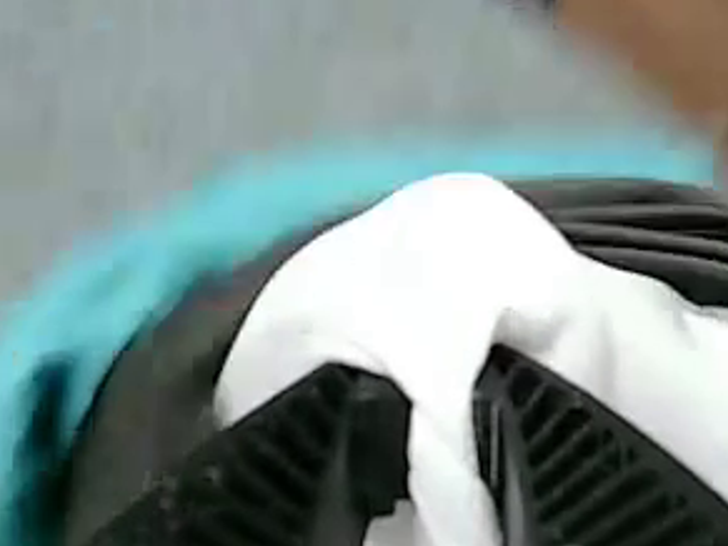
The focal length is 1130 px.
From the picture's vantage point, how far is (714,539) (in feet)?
0.31

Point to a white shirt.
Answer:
[464, 316]

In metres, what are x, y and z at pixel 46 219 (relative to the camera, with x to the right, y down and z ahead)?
(-0.119, -0.021, 0.443)

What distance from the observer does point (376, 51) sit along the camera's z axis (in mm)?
504

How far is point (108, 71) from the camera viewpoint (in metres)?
0.48

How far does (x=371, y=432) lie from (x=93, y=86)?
0.39 meters

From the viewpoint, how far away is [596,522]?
98 millimetres

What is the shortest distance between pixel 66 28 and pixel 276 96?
9.5cm

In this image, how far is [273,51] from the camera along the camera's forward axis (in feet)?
1.64

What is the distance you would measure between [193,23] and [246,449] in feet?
1.38

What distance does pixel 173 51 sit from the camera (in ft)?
1.62

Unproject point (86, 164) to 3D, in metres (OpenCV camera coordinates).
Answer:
(-0.108, -0.043, 0.458)

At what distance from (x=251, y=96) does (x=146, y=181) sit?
6.0 cm

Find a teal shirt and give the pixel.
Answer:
(23,369)

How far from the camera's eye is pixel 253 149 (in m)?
0.47

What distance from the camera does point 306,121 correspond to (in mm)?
479
